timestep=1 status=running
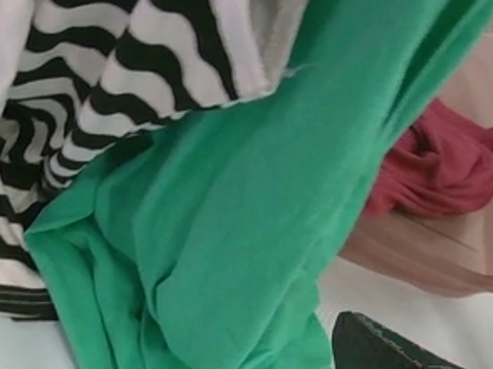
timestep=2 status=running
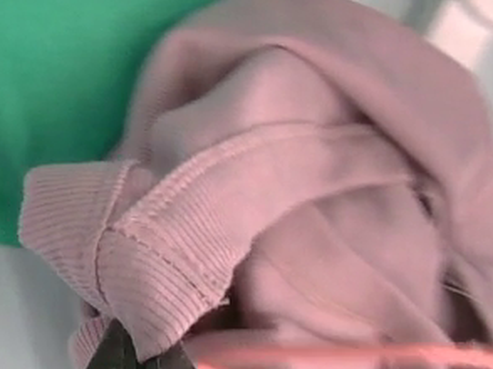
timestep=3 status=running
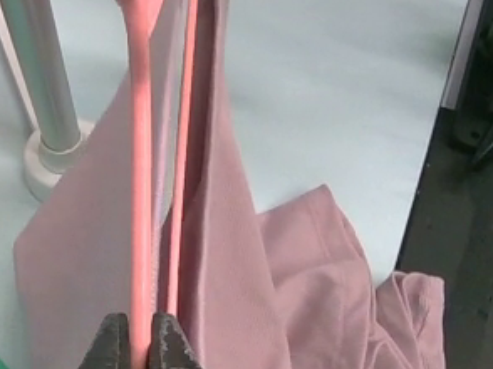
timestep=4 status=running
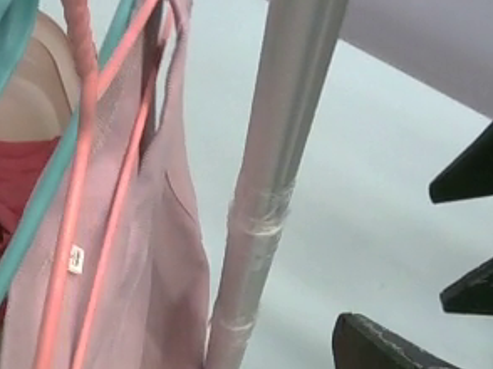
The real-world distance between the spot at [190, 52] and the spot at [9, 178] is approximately 0.287 m.
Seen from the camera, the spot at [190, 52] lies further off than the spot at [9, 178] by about 0.180 m.
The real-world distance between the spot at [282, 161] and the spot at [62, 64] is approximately 0.473 m.
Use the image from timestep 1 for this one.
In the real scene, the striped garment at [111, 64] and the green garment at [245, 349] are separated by 0.158 m, point to point.
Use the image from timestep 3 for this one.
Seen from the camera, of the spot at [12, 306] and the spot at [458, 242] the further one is the spot at [458, 242].
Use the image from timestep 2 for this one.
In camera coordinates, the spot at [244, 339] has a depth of 0.200 m.
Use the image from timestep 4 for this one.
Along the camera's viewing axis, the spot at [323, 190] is 0.719 m out.
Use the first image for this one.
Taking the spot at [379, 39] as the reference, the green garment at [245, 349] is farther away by 0.112 m.
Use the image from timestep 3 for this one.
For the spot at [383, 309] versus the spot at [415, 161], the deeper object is the spot at [415, 161].
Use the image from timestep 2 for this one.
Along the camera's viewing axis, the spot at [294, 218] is 0.220 m out.
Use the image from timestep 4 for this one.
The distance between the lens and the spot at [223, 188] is 0.699 m.
